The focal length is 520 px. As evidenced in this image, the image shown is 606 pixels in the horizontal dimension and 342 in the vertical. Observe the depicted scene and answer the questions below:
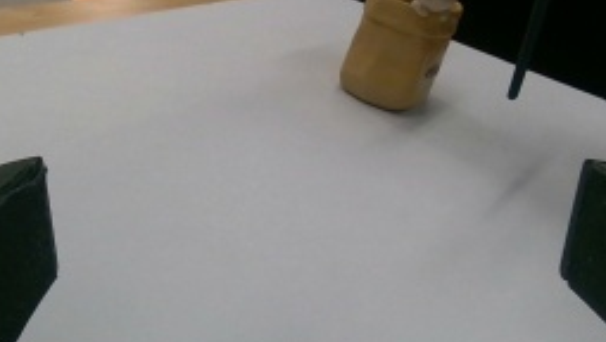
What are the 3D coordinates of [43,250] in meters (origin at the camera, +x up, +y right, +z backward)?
(-0.014, -0.044, -0.084)

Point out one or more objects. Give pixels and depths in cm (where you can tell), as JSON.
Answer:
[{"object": "small wooden pot", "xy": [395, 48], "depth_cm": 37.4}, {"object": "black handle", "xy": [543, 5]}]

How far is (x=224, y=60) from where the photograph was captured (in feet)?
1.334

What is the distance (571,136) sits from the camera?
1.428ft

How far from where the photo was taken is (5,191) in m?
0.074

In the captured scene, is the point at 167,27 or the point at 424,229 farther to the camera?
the point at 167,27

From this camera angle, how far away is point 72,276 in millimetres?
199

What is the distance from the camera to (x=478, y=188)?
0.335 meters

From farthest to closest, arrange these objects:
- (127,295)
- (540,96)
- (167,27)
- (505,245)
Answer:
(540,96), (167,27), (505,245), (127,295)

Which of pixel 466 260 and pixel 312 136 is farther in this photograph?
pixel 312 136

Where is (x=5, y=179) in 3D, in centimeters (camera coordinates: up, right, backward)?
(-0.1, -4.6, -7.6)

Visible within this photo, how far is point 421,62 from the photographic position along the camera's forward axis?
14.90 inches

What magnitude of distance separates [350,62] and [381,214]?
15.2 centimetres

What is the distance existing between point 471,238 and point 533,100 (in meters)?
0.247

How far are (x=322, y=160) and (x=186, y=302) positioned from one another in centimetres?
14.2

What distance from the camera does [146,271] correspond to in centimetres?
21.1

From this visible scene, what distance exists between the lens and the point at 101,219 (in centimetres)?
22.9

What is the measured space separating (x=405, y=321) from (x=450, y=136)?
0.635 feet
